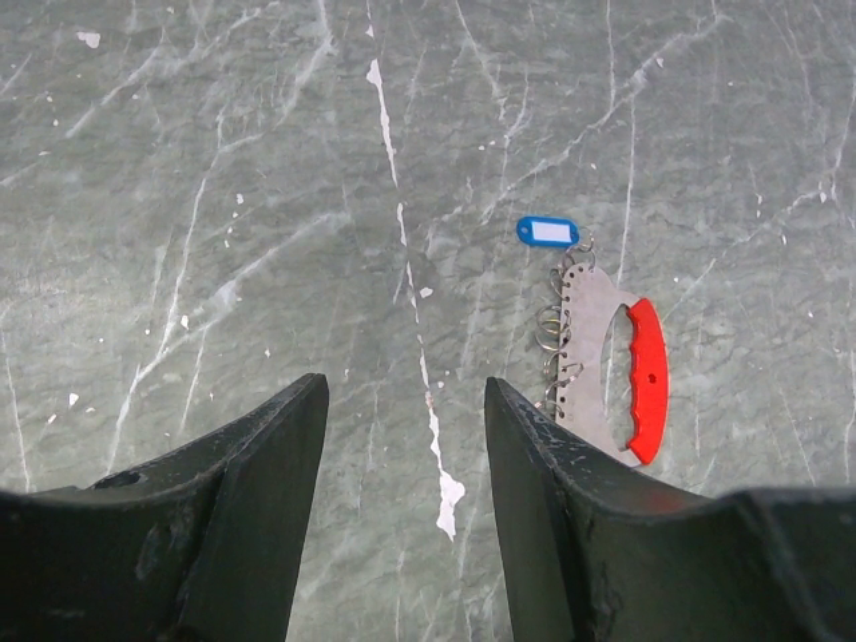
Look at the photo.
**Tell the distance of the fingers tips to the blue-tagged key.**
About 255 millimeters

